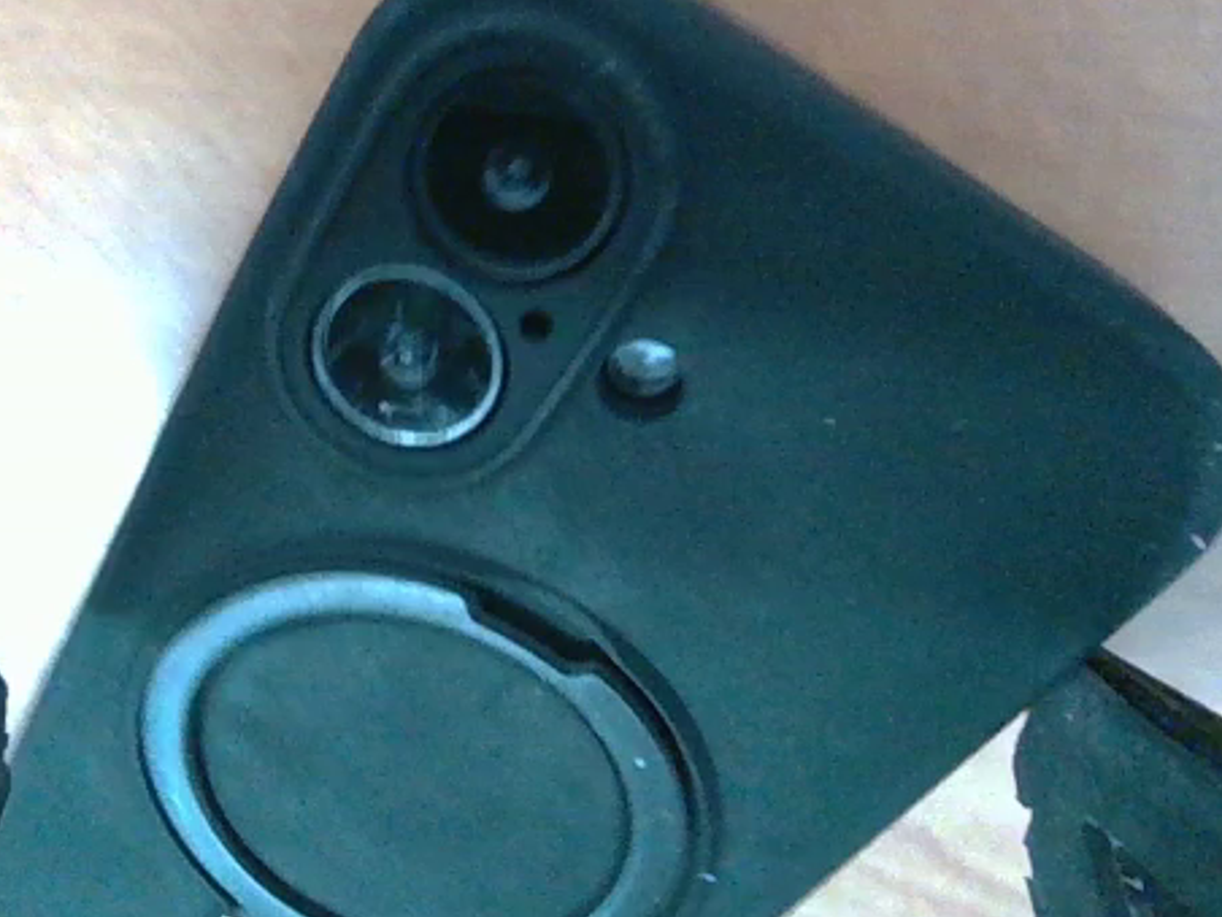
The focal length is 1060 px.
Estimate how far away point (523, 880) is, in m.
0.106
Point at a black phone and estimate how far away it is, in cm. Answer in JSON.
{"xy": [650, 466], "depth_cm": 8.6}
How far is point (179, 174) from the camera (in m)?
0.097
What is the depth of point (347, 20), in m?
0.088
